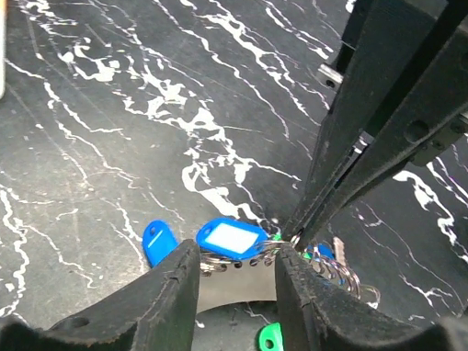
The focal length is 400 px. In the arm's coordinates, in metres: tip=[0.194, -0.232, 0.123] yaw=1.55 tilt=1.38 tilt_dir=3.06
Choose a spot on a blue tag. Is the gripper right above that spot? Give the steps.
Blue tag: at (231, 238)
Where the gripper would land: (185, 312)
Offset right in the picture ≈ 0.013 m
Offset up in the picture ≈ 0.027 m
Picture right, in the arm's axes = (cos(yaw), sin(yaw)) = (cos(1.55), sin(1.55)) = (0.021, 1.000)
Picture up, in the arm's axes = (-sin(yaw), cos(yaw)) = (-1.000, 0.021)
Move = offset right · picture right + offset up · picture up = 0.013 · (0.021, 1.000) + 0.027 · (-1.000, 0.021) = (-0.027, 0.014) m
Goal = tip + move = (0.194, -0.232) + (-0.027, 0.014) = (0.167, -0.218) m
Distance to move = √((-0.027)² + 0.014²) = 0.030 m
Lined up (within 0.02 m)? 0.030 ≥ 0.02, so no
